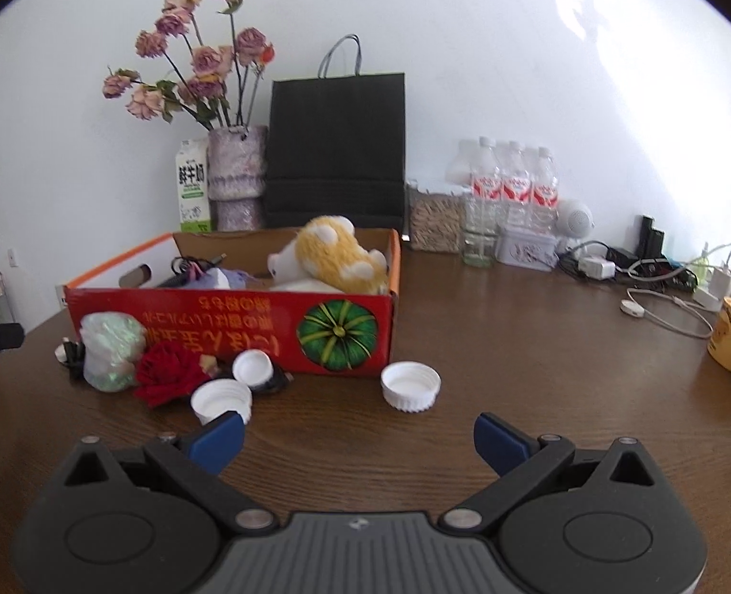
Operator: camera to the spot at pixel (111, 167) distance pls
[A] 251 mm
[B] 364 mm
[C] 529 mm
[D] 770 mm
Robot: [D]
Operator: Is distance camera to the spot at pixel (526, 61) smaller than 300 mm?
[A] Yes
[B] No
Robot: [B]
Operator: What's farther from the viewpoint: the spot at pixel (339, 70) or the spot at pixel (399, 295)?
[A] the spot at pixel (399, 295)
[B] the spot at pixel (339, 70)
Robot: [B]
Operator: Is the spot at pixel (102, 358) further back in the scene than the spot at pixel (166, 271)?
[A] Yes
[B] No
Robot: [B]
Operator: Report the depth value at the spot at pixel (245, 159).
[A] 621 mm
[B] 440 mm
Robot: [A]
